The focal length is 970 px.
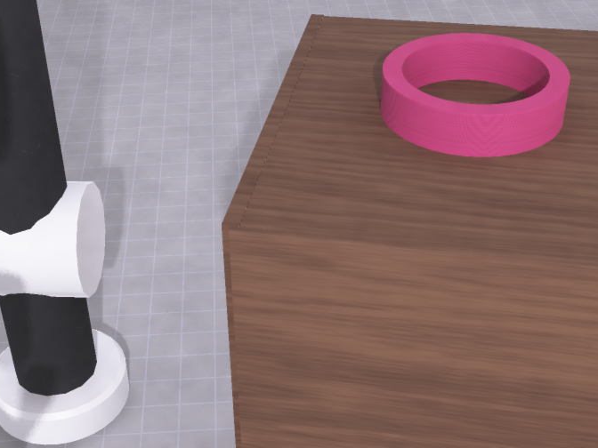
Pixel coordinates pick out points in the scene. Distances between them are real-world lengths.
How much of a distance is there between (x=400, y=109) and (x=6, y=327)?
1.325ft

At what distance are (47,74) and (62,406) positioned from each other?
0.272 meters

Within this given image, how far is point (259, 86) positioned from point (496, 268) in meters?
0.914

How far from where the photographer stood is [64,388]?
77.7 centimetres

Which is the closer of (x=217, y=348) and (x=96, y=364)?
(x=96, y=364)

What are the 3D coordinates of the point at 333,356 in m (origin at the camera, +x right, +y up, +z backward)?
(0.016, -0.064, -0.469)

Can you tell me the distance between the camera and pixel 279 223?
441 millimetres

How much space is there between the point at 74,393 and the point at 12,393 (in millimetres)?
51

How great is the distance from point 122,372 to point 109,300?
0.142 meters

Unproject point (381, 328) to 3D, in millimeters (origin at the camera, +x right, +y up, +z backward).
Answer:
(38, -49, -453)

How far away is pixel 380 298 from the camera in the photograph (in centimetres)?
44.3

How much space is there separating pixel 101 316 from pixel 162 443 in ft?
0.575

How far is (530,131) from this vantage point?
485 millimetres

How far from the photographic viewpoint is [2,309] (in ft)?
2.437

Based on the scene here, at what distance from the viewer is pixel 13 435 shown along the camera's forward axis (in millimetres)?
782

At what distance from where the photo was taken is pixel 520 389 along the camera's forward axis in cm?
45.9

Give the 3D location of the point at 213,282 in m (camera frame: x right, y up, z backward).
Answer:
(-0.084, -0.057, -0.955)

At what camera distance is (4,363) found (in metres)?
0.810

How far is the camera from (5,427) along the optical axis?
30.87 inches
